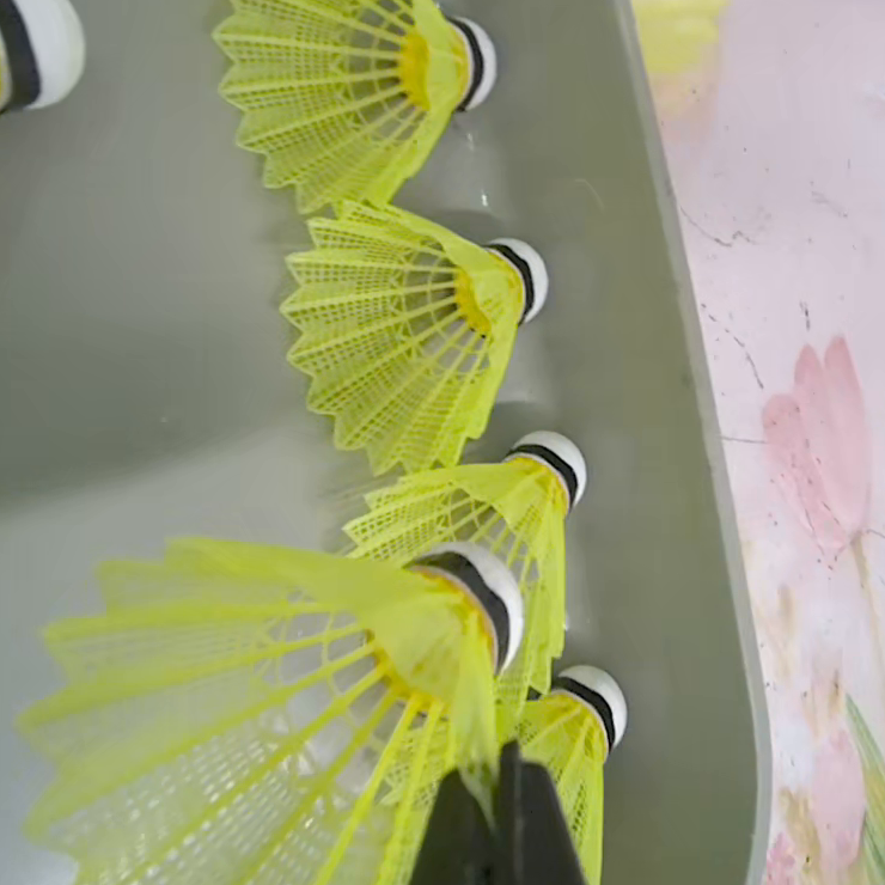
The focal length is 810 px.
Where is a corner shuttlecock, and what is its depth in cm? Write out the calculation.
Pixel: (408, 306)
Edge pixels: (369, 460), (431, 224)
Apparent size = √((431 - 369)² + (460 - 224)²) = 244 px
Actual size ≈ 6.3 cm
Distance = focal length · actual size / apparent size = 810 · 6.3 / 244 = 20.9 cm
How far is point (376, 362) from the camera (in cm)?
22.3
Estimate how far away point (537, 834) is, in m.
0.081
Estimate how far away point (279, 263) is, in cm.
21.1
